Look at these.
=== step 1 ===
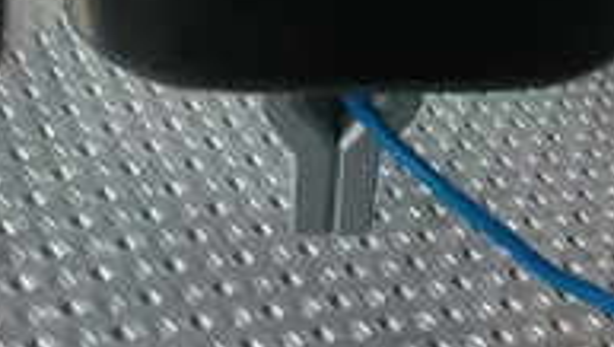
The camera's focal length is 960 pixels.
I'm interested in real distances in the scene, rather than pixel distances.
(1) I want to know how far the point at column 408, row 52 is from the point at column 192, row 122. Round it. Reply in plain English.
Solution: Measured point to point, the point at column 408, row 52 and the point at column 192, row 122 are 35 centimetres apart.
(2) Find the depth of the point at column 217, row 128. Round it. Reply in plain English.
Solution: From where the picture was taken, the point at column 217, row 128 is about 44 centimetres away.
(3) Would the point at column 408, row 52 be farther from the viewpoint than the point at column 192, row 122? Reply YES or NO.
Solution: NO
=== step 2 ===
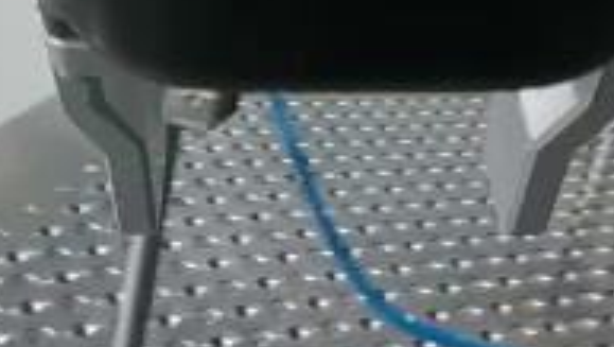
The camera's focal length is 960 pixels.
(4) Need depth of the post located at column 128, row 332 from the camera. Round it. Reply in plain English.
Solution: The estimated depth of the post located at column 128, row 332 from the camera is 26 centimetres.
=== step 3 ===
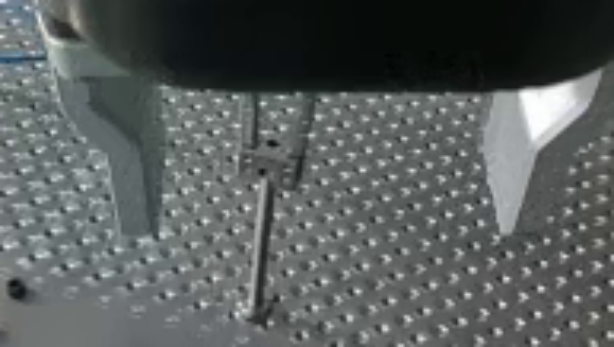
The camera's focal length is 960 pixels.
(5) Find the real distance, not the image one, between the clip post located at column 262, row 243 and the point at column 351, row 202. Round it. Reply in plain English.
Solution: The estimated distance from the point at column 351, row 202 to the clip post located at column 262, row 243 is 12 centimetres.
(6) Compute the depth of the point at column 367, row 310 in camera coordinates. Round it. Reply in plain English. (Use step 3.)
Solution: By my estimate, the point at column 367, row 310 is 55 centimetres from the camera.
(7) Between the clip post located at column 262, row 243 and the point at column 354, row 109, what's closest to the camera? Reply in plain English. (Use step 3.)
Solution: In the comparison between the clip post located at column 262, row 243 and the point at column 354, row 109, the closer to the camera is the clip post located at column 262, row 243.
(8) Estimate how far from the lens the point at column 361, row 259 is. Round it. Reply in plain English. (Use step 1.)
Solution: The camera is separated from the point at column 361, row 259 by 39 centimetres.
